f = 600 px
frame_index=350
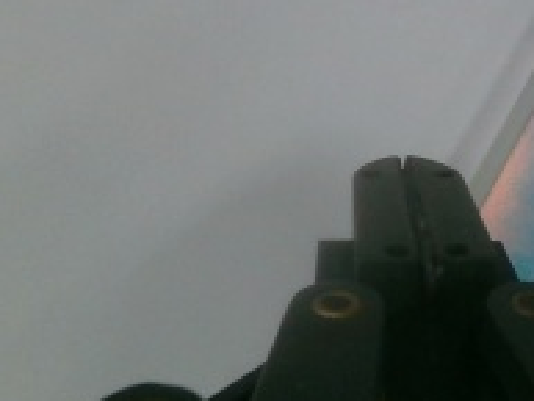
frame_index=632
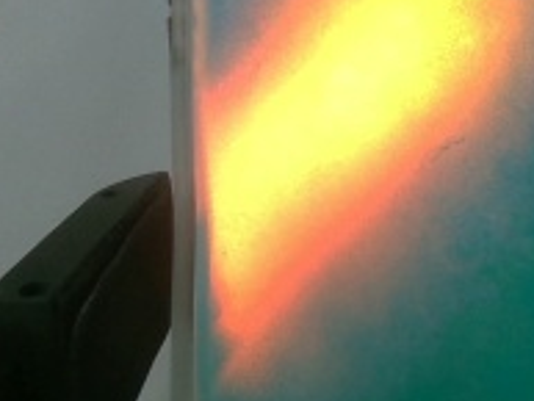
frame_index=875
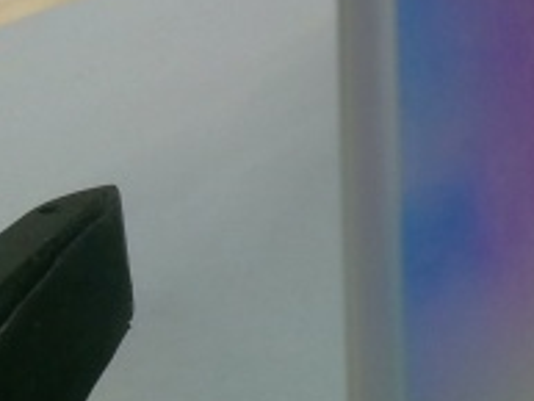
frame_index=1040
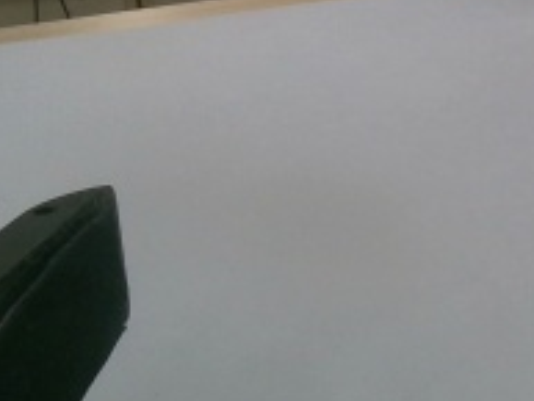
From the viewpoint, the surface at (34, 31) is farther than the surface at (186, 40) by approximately 77 millimetres.
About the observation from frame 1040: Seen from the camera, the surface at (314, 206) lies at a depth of 256 millimetres.
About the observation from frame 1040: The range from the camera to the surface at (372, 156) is 285 millimetres.
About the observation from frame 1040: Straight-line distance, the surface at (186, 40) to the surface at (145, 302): 234 millimetres.
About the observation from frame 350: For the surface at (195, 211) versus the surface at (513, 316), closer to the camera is the surface at (513, 316).
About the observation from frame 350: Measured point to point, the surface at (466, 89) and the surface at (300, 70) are 38 millimetres apart.
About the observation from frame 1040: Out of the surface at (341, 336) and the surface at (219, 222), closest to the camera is the surface at (341, 336).
